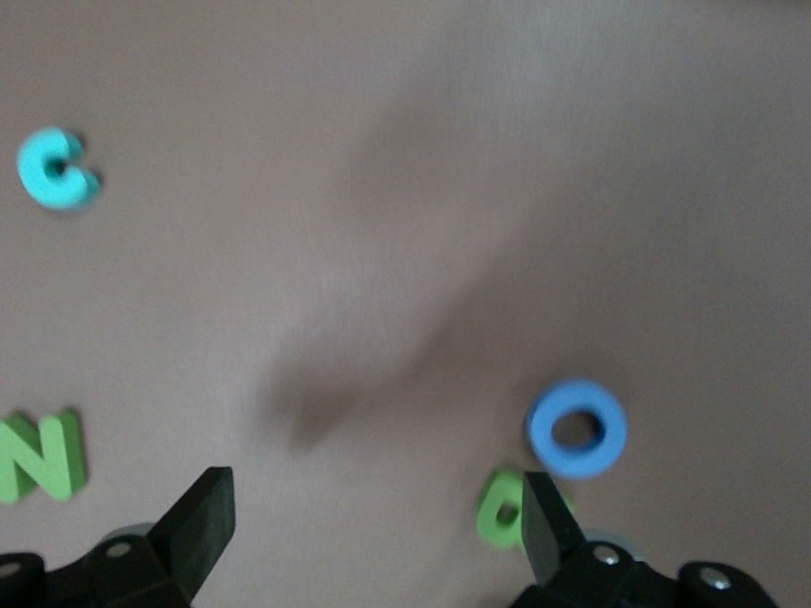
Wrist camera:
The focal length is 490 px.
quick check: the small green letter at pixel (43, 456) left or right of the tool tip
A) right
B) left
B) left
